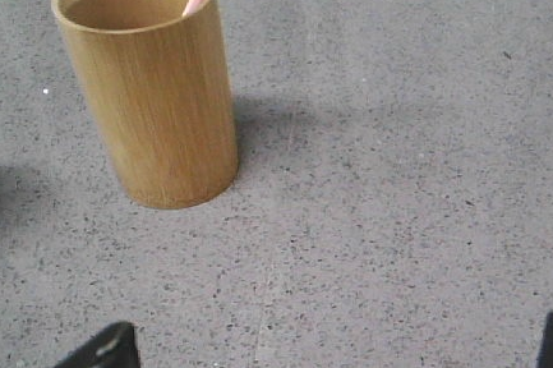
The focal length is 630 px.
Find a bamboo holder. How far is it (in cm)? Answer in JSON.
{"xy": [147, 63], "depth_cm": 31.3}
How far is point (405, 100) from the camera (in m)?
0.478
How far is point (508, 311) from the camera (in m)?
0.348
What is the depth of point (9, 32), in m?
0.534
